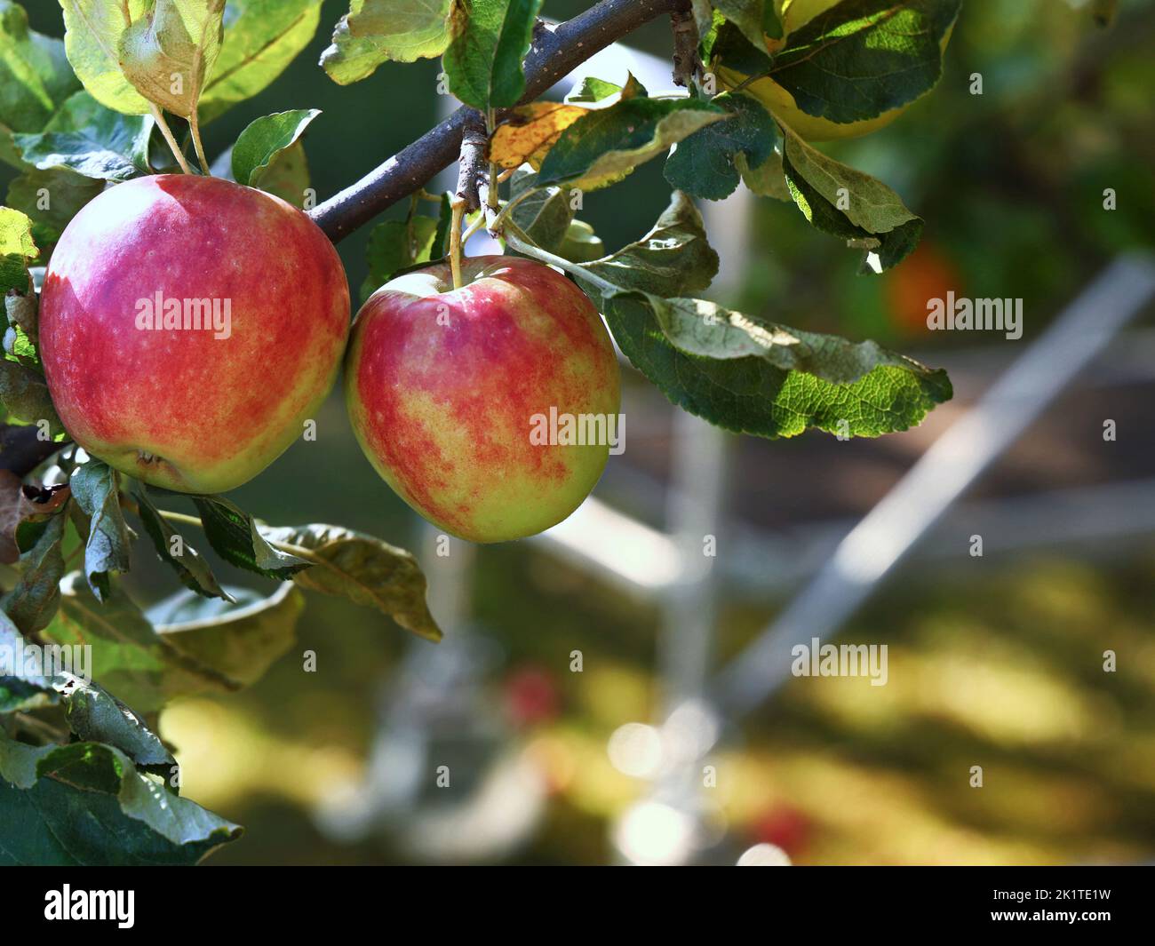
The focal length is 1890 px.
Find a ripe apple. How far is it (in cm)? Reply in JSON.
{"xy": [176, 361], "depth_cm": 44.3}
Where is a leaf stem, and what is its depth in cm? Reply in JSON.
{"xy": [554, 260], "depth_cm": 45.1}
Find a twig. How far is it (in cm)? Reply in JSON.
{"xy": [472, 161], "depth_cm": 45.0}
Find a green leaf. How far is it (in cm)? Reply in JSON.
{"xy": [746, 346], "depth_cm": 41.3}
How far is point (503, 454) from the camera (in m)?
0.467
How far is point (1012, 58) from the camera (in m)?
1.178
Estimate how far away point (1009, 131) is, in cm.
122.6
